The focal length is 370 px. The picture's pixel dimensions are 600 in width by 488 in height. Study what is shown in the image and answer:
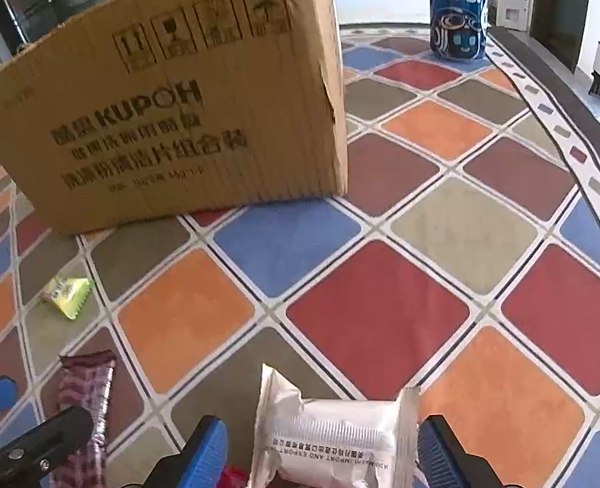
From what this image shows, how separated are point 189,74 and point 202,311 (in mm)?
121

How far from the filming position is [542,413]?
0.121 meters

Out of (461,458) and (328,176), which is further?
(328,176)

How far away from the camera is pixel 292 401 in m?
0.122

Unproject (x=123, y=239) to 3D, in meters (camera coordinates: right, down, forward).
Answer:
(-0.126, -0.008, 0.245)

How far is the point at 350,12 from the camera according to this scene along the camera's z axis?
549mm

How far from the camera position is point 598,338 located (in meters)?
0.135

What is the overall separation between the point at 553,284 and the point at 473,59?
0.299 metres

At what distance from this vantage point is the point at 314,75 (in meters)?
0.159

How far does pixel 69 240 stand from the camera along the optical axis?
0.265 metres

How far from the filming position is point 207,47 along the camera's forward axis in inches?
5.83

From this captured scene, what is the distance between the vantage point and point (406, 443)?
0.112 metres

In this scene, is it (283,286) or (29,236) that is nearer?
(283,286)

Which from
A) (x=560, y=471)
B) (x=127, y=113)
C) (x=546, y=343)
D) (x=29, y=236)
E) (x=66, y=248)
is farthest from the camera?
(x=29, y=236)

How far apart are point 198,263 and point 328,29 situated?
0.480 ft

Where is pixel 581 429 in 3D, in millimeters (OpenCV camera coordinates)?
(123, 73, 111)

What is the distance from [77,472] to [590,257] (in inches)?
11.87

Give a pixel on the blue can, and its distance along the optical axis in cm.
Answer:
[458, 20], 31.0 cm
